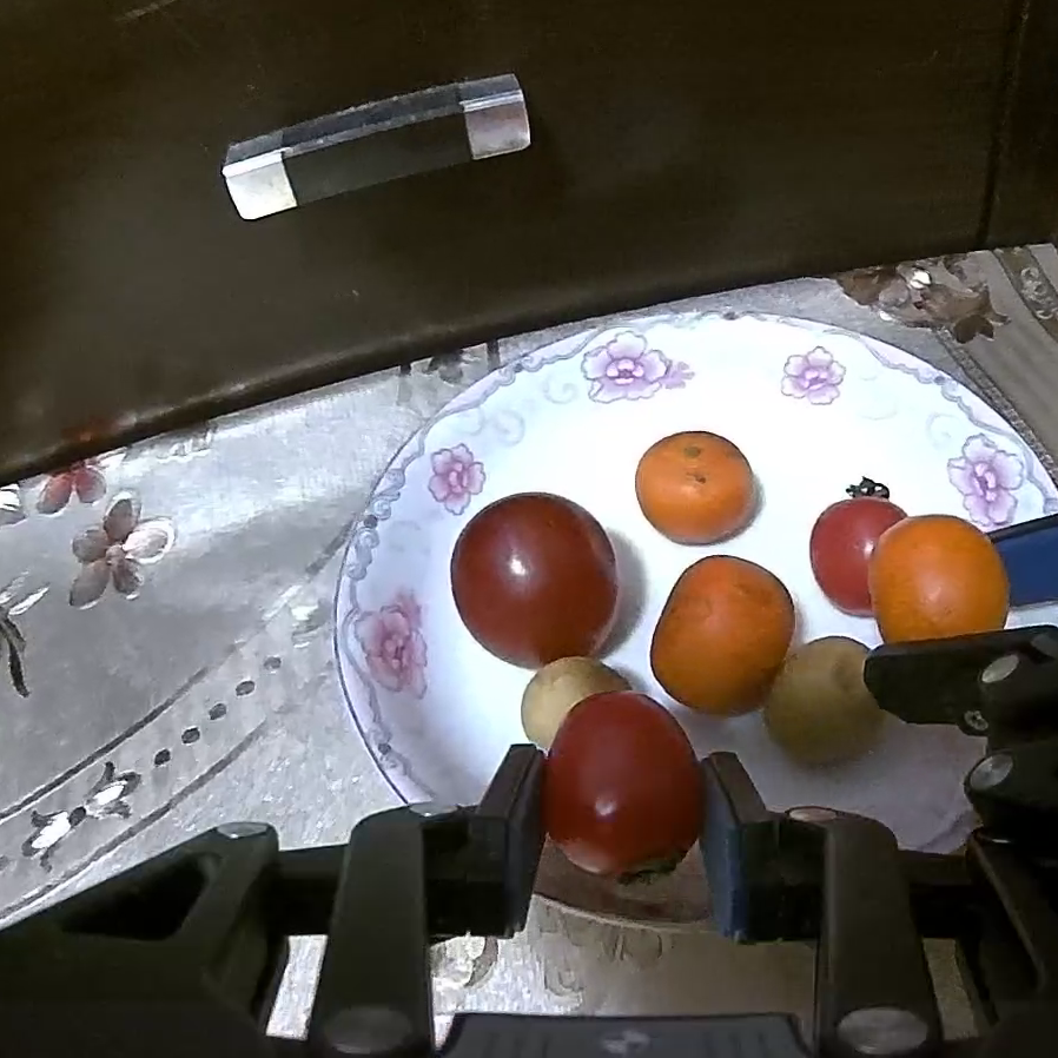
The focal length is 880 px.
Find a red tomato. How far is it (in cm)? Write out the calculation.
Position in the image: (622, 786)
Edge pixels: (623, 692), (623, 877)
Span in the image = 877 - 692 = 185 px
Real span ≈ 3.3 cm
Distance from the camera = focal length · real span / span in the image = 880 · 3.3 / 185 = 15.7 cm
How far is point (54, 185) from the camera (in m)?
0.212
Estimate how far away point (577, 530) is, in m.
0.203
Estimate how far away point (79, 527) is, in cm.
26.7
